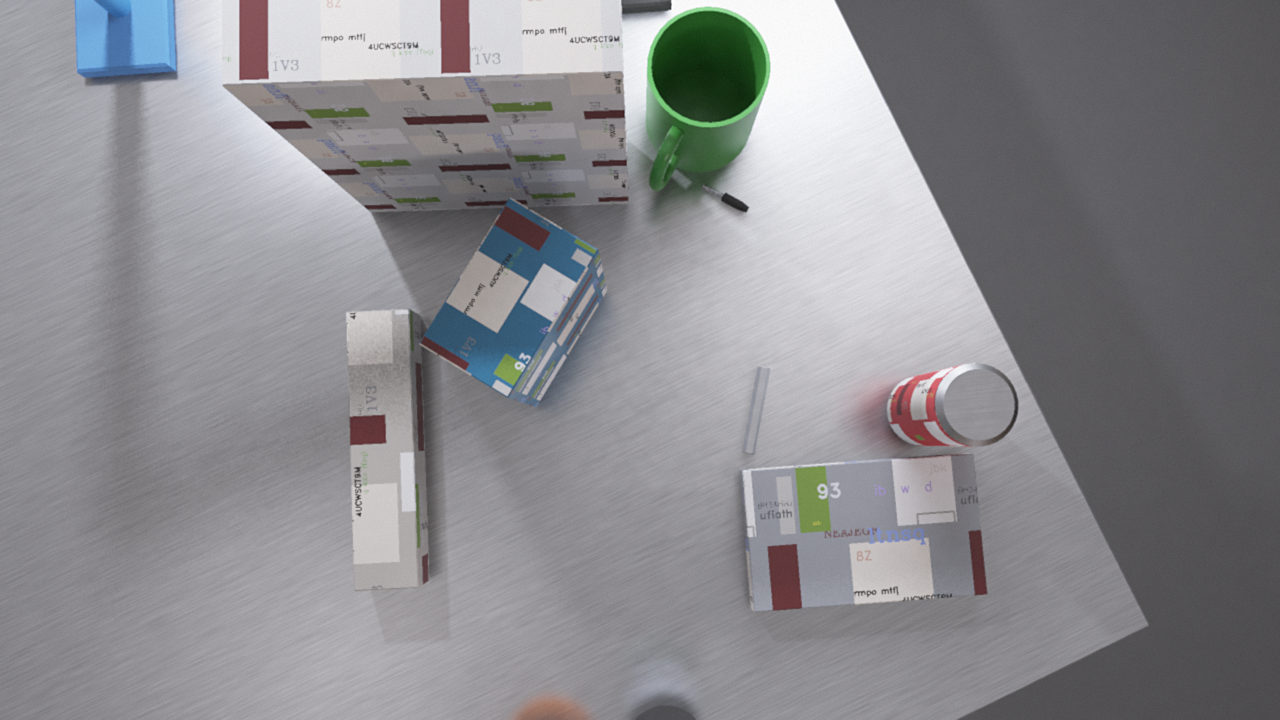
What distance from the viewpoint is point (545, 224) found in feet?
2.022

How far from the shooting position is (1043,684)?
57.36 inches

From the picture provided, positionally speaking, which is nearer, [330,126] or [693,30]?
[330,126]

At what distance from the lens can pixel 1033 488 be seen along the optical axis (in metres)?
0.771

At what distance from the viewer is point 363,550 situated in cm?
72.8

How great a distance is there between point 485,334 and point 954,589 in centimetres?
39.2

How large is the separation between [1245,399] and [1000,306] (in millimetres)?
380

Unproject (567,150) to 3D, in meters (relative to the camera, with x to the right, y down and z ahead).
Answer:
(-0.045, -0.131, 0.638)

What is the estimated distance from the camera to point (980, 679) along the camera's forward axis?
0.760 metres

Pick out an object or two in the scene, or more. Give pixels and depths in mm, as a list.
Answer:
- plug [727,199]: 781 mm

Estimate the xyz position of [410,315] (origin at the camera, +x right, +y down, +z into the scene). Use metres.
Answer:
(-0.168, -0.033, 0.745)

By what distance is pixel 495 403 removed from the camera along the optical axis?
776mm

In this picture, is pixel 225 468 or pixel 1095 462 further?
pixel 1095 462

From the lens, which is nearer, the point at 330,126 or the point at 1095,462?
the point at 330,126

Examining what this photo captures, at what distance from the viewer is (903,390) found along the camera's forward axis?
0.737m

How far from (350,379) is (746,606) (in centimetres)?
33.7

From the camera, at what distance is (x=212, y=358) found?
778 mm

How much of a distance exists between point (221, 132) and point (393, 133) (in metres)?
0.274
